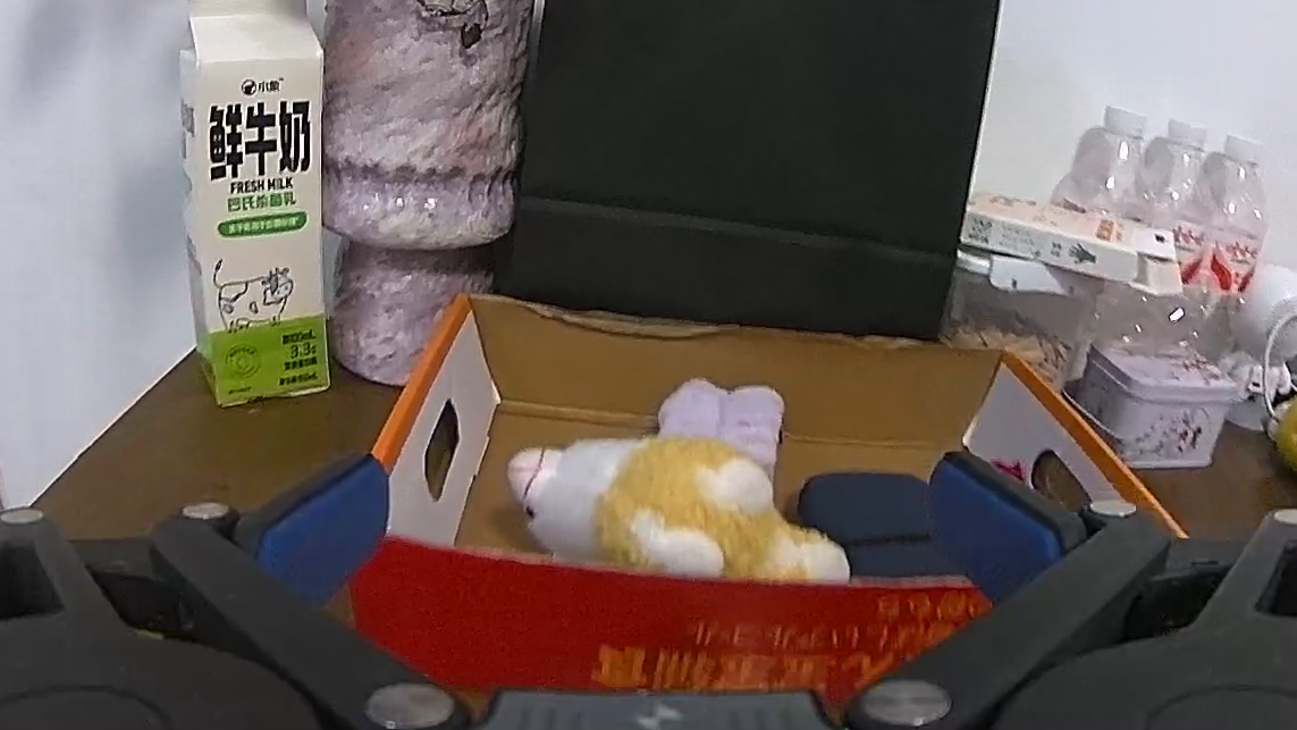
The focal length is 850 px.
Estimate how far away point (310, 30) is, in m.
0.421
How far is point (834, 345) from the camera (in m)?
0.472
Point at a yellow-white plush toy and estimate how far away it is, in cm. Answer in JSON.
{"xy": [679, 505], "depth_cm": 26.3}
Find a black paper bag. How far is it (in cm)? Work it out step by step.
Pixel: (755, 100)
Endpoints: (533, 67), (978, 136)
Size in pixels = √((978 − 533)² + (136 − 67)²) = 450 px
True size ≈ 24.7 cm
Distance from the camera = focal length × true size ÷ size in pixels = 850 × 24.7 ÷ 450 = 46.7 cm
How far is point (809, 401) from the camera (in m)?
0.482
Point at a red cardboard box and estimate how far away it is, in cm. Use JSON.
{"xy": [458, 593], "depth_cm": 25.2}
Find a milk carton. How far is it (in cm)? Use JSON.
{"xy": [251, 69], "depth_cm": 39.3}
